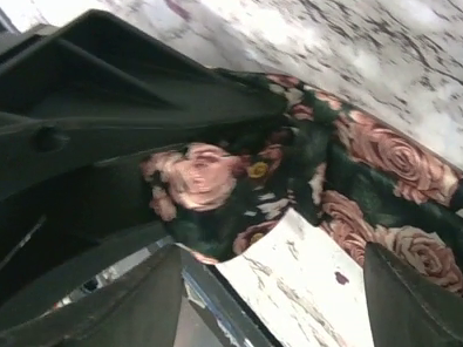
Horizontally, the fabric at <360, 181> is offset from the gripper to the right.
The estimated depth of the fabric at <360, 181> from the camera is 15.2 cm.
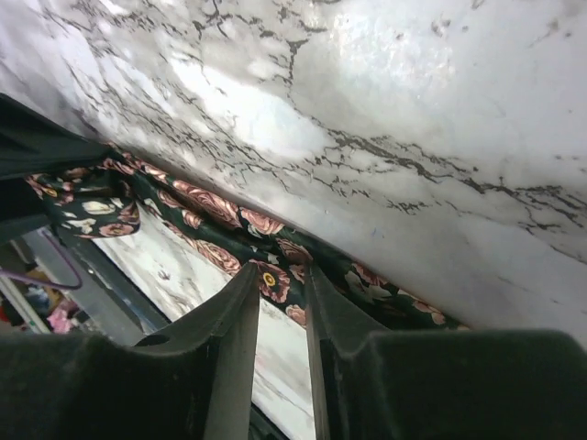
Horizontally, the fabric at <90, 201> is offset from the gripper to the left.
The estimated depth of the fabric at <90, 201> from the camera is 20.4 cm.
